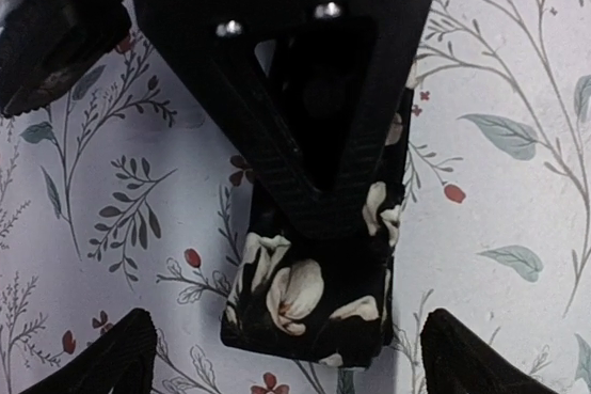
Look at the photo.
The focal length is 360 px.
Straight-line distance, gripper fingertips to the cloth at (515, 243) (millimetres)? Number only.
83
